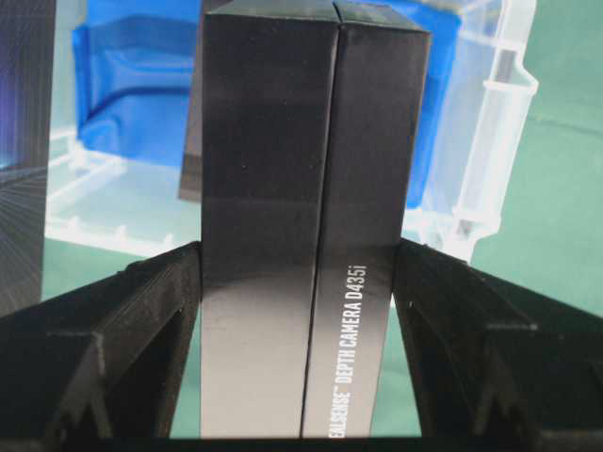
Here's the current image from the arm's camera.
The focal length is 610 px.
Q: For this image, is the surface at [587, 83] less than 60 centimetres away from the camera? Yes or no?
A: yes
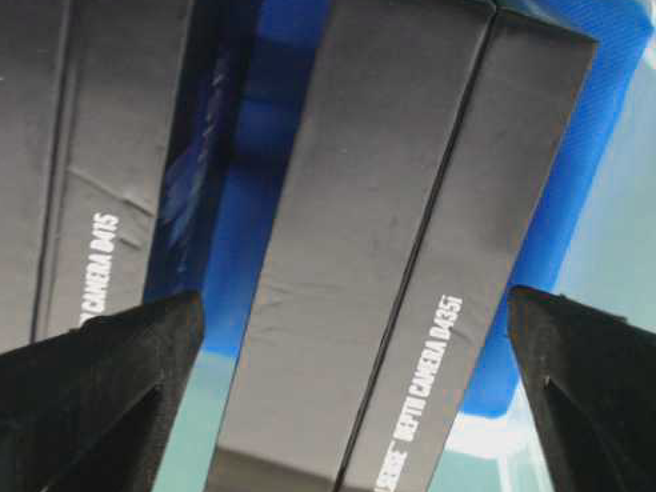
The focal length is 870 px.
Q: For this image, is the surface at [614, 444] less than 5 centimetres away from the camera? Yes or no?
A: no
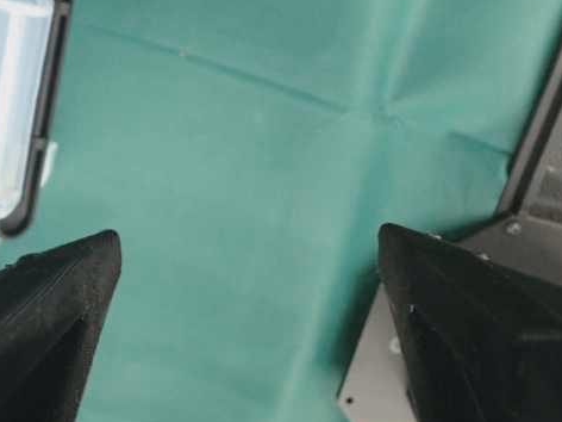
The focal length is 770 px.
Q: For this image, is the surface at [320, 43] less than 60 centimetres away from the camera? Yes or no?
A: yes
